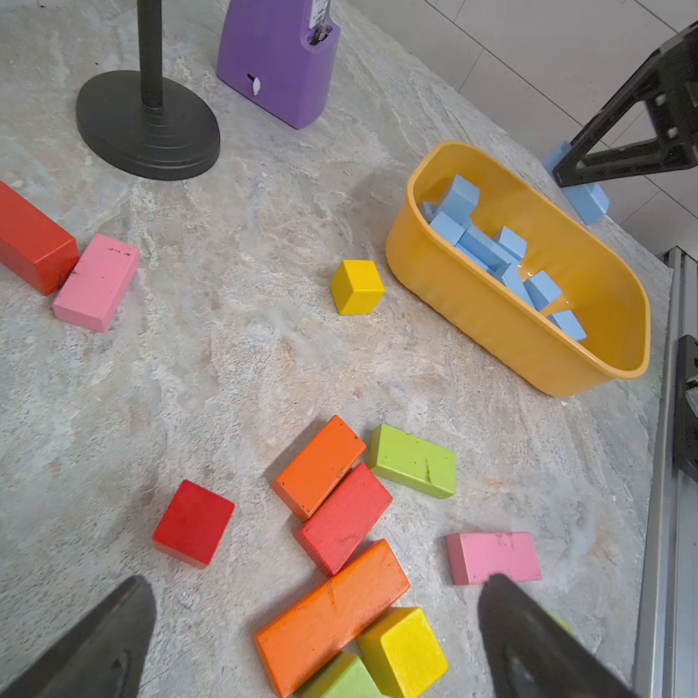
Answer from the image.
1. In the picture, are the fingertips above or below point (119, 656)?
above
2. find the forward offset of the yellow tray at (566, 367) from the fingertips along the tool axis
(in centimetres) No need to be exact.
~21 centimetres
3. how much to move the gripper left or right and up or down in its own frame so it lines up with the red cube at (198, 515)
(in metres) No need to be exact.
0.06 metres left; 0.06 metres down
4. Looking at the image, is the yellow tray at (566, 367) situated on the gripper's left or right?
right
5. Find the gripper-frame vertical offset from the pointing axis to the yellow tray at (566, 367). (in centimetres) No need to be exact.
5 centimetres down
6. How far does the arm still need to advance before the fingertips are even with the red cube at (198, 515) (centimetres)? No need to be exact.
~7 centimetres
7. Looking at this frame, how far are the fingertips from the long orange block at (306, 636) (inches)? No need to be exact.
~5 inches
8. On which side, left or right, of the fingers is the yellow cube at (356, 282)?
right
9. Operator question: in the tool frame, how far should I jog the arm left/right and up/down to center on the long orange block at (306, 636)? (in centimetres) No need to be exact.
1 centimetre left; 11 centimetres down
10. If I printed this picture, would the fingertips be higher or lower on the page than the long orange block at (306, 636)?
higher
